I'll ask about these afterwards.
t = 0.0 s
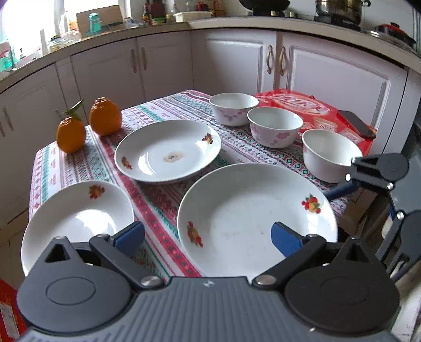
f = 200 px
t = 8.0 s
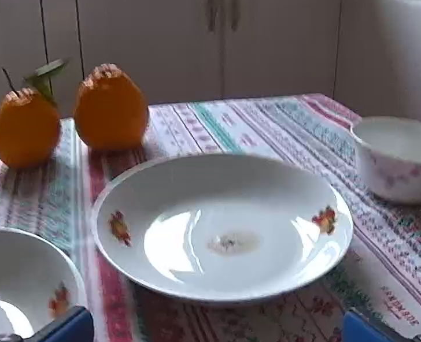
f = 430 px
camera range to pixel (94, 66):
1041 mm
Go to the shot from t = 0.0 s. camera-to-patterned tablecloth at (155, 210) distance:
254 mm
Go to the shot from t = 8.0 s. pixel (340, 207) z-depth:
304 mm
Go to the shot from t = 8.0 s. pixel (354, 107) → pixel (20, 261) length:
1150 mm
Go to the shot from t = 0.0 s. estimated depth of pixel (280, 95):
621 mm
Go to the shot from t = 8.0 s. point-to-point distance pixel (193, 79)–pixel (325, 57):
416 mm
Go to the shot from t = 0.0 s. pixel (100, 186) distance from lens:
251 mm
